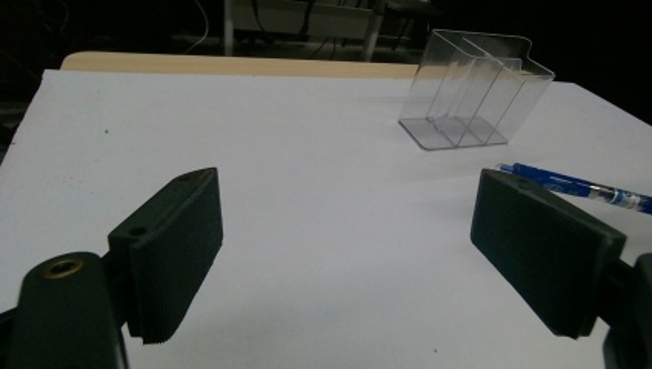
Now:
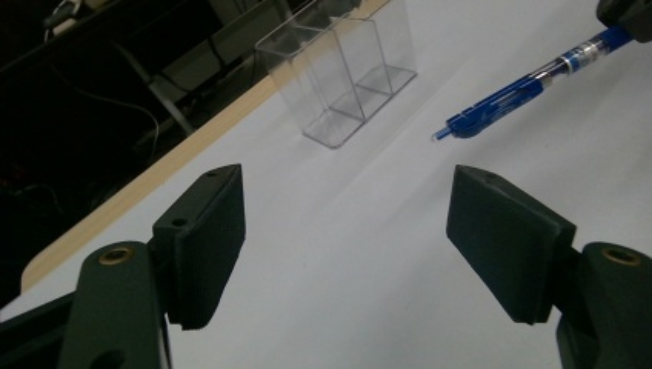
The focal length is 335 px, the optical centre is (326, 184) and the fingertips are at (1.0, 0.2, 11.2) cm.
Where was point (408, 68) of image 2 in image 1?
[503, 135]
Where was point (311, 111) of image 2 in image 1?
[418, 111]
